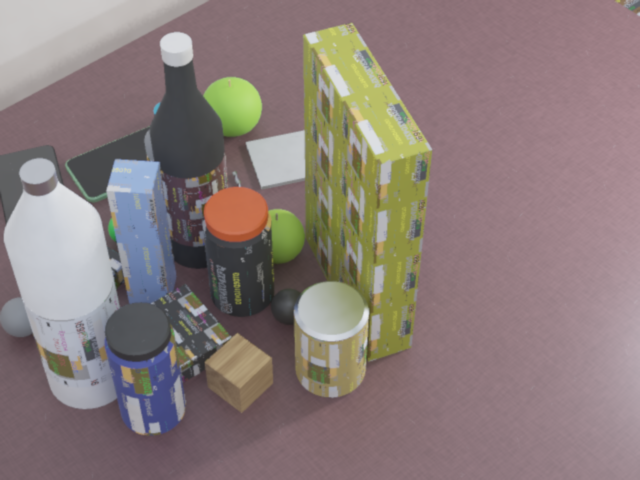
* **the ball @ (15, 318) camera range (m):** 1.25
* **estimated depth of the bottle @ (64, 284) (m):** 1.06
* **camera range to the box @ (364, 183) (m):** 1.08
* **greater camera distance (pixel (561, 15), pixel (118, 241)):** pixel (561, 15)
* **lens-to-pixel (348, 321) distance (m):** 1.16
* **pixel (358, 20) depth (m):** 1.62
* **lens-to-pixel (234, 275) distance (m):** 1.23
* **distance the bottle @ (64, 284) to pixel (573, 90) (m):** 0.77
